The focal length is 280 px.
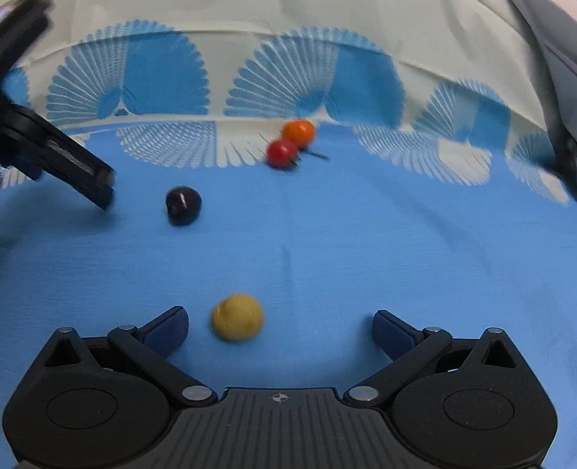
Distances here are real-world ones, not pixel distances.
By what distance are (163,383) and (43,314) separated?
0.452 ft

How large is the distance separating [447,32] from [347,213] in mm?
418

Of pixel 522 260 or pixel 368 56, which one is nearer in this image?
pixel 522 260

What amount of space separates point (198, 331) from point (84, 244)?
0.390 ft

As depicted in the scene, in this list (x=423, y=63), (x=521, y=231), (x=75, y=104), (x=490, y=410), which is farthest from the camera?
(x=423, y=63)

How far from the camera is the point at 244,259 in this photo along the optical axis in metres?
0.178

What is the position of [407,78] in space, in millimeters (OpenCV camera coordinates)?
(188, -248, 368)

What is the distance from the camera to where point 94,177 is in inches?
6.20

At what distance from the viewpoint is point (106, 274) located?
0.155 meters

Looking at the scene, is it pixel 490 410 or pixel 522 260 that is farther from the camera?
pixel 522 260

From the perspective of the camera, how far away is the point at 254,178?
25.7 centimetres

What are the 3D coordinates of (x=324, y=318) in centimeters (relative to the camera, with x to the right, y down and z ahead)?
(2.0, 4.5, 14.9)

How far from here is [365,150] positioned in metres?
0.332

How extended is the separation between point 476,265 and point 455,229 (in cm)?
4.5

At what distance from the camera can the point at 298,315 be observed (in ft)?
0.490

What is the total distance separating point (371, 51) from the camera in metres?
0.345

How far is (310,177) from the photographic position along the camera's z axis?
0.870ft
